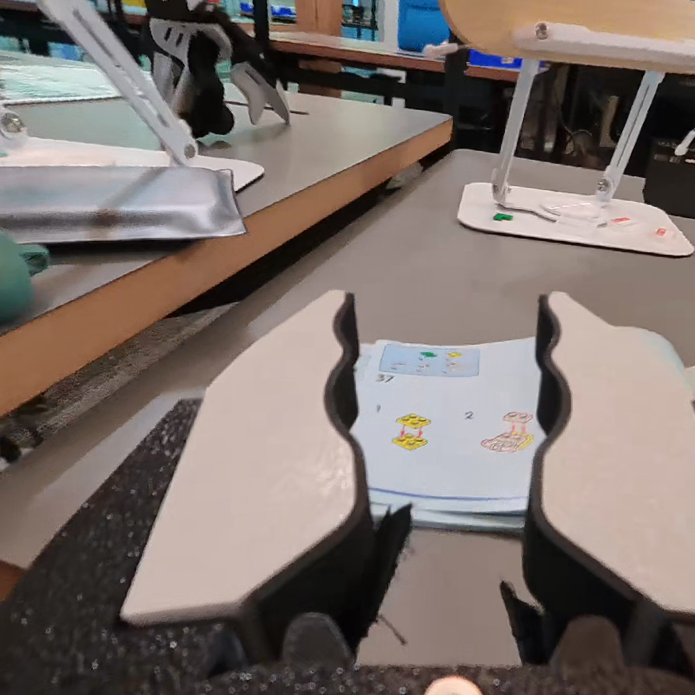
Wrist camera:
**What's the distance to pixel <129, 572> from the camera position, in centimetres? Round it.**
approximately 7 centimetres

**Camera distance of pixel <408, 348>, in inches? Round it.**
approximately 12 inches

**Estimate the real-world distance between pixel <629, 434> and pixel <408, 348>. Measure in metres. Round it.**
approximately 0.24 metres

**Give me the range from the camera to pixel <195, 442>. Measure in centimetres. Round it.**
approximately 9 centimetres

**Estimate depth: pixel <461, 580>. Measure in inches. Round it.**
approximately 7 inches

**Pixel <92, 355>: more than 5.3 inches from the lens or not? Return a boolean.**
true

